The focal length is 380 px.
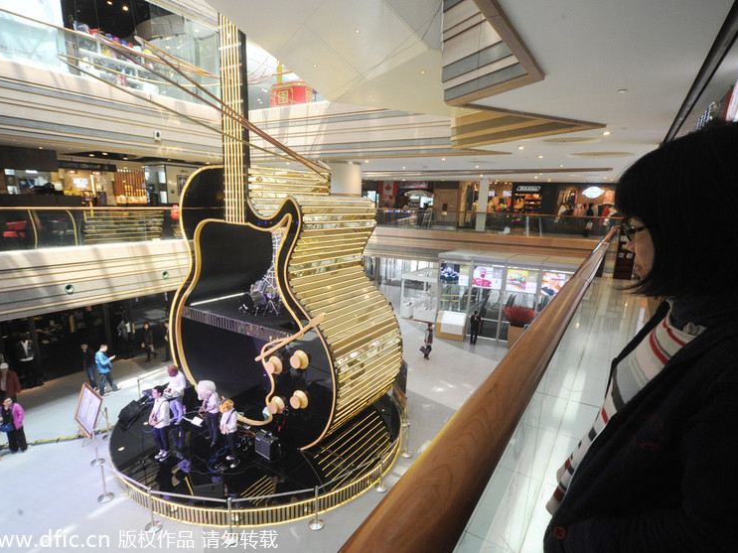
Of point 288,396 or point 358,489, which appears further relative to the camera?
point 288,396

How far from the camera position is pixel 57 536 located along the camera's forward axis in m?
5.19

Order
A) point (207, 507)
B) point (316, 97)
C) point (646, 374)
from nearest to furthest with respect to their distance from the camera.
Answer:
point (646, 374)
point (207, 507)
point (316, 97)

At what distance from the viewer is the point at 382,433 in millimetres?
7458

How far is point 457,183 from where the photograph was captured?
29088 mm

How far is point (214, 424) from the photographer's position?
6.86m

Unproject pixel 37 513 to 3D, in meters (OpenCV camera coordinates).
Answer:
(-4.89, 3.50, 5.59)

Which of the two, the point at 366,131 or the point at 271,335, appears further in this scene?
the point at 366,131

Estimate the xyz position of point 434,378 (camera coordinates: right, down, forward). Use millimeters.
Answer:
(1772, 2762, 10273)

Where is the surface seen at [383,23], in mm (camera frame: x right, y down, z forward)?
(176, -2973, 4461)

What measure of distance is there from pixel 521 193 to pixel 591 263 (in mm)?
25151

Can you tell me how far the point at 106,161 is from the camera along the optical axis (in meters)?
16.9

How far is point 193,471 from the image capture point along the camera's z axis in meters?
6.32

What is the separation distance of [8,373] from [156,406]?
435cm

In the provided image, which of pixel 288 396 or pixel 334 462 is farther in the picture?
pixel 288 396

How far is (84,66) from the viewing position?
35.2 ft

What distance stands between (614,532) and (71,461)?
8.97 metres

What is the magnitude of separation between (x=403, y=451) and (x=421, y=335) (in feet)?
22.8

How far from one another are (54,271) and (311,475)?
24.8ft

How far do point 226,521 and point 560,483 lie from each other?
5.97 meters

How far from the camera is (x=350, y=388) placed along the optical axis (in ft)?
20.3

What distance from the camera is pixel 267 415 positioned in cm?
690

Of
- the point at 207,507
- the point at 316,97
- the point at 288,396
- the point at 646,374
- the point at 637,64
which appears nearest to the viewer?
the point at 646,374
